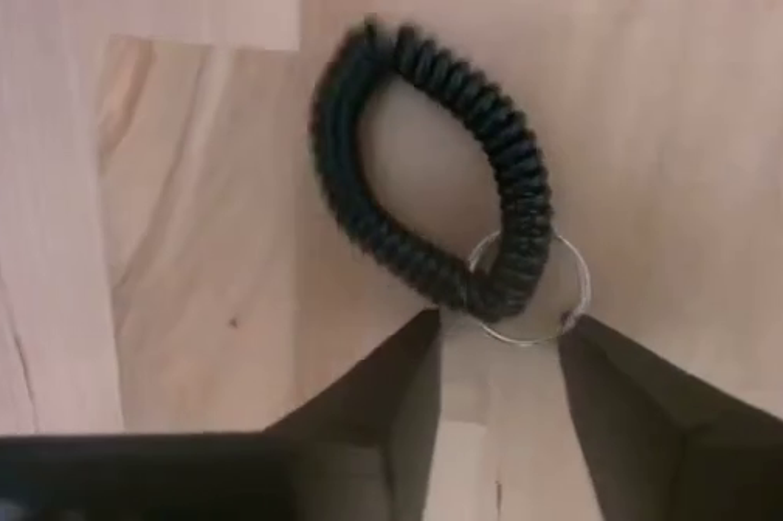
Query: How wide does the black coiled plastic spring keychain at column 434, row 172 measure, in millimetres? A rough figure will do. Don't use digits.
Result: fifty-four millimetres
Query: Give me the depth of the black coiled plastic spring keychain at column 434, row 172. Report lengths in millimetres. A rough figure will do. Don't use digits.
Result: ninety-nine millimetres
